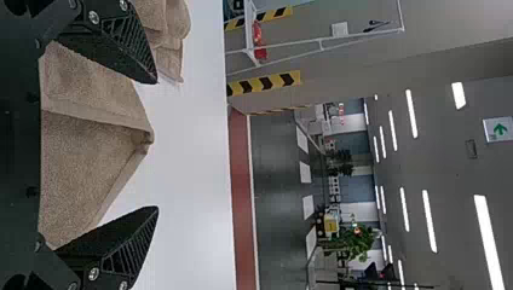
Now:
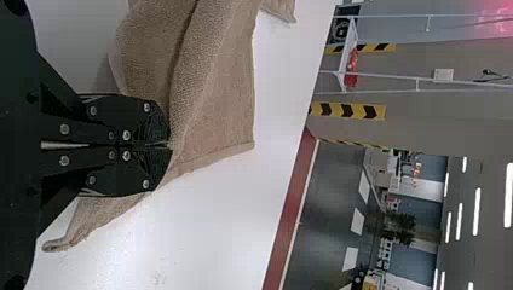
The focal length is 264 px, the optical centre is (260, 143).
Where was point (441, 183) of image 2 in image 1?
[362, 113]
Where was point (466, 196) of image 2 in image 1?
[383, 119]
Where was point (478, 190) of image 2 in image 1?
[390, 112]
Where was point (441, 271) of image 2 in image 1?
[379, 186]
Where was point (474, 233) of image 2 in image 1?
[395, 149]
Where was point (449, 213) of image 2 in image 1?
[374, 137]
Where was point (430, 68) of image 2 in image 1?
[327, 25]
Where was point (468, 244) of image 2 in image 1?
[393, 159]
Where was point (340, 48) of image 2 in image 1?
[242, 22]
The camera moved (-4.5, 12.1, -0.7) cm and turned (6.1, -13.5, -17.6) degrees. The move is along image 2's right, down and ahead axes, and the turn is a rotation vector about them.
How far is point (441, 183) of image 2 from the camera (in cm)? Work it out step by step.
In image 1: (362, 113)
Lens distortion: small
Without the rotation = (362, 113) rotated by (-6.1, 13.5, 17.6) degrees = (442, 186)
Shift in y = 186 − 183 = 3 px, too small to triangulate
Depth by eye ≈ 1207.5 cm
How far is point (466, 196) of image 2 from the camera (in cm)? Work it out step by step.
In image 1: (383, 119)
Lens distortion: small
Without the rotation = (383, 119) rotated by (-6.1, 13.5, 17.6) degrees = (467, 200)
Shift in y = 200 − 196 = 4 px, too small to triangulate
Depth by eye ≈ 864.6 cm
